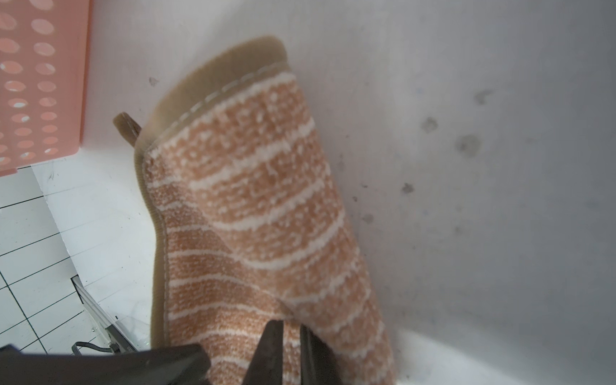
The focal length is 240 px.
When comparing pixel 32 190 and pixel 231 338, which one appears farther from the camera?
pixel 32 190

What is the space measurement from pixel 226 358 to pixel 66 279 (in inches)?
25.60

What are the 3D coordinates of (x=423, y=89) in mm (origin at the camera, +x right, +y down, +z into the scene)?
(30, -25, 65)

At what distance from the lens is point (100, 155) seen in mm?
201

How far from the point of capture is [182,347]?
101mm

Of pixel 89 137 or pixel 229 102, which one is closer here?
pixel 229 102

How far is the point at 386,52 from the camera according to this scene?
0.218ft

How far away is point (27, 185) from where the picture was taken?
1.433 feet

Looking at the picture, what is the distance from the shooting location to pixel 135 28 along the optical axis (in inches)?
4.79

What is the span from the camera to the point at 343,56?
0.237 ft

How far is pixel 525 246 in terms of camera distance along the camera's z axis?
6.5cm

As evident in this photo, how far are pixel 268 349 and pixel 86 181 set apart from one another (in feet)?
0.944

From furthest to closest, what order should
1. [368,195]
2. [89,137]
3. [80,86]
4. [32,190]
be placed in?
[32,190] > [89,137] > [80,86] > [368,195]

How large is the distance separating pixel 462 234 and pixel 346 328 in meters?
0.043

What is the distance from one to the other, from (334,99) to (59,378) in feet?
0.396

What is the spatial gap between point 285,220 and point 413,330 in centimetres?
6.5

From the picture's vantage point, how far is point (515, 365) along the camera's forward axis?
3.02 inches

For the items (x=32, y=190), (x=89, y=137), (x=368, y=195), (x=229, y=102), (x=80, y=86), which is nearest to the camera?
(x=229, y=102)

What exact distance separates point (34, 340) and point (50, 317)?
0.049 metres

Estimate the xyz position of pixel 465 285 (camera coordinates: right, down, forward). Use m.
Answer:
(0.048, 0.026, 0.077)

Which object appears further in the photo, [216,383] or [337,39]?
[216,383]

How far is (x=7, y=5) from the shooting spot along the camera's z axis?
11.1cm

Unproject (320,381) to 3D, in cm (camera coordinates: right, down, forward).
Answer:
(0.3, 4.7, 6.4)
